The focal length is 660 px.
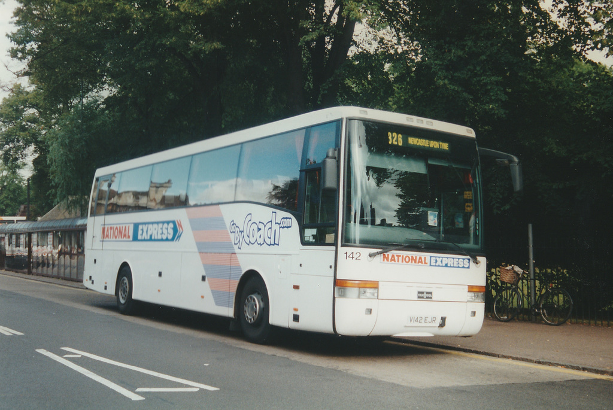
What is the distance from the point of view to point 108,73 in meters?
24.5

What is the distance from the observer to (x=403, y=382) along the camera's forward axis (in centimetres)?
762

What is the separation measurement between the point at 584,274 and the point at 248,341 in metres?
7.59

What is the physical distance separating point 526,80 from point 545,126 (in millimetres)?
1135

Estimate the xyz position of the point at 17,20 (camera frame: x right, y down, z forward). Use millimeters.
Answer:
(-12203, -7799, 27750)

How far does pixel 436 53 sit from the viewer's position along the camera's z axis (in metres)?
14.8

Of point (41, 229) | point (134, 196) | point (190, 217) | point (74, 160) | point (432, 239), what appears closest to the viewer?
point (432, 239)

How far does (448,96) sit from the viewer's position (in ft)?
48.3

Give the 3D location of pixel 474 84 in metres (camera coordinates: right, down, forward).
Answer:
(3.65, -2.62, 14.31)

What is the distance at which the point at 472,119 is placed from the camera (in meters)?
15.6

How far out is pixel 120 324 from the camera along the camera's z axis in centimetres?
1343

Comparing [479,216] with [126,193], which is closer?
[479,216]

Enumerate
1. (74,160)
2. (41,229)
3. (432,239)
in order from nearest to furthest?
(432,239)
(74,160)
(41,229)

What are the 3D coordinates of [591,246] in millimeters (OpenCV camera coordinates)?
(5983, 879, 13805)

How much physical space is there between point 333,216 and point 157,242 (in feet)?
21.8

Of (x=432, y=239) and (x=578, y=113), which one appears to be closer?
(x=432, y=239)

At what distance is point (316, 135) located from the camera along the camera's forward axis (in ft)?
32.4

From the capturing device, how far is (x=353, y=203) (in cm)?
899

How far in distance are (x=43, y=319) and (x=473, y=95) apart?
10.4m

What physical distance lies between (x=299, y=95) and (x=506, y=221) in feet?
23.4

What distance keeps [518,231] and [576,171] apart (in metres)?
2.24

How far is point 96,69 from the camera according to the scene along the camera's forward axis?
25859mm
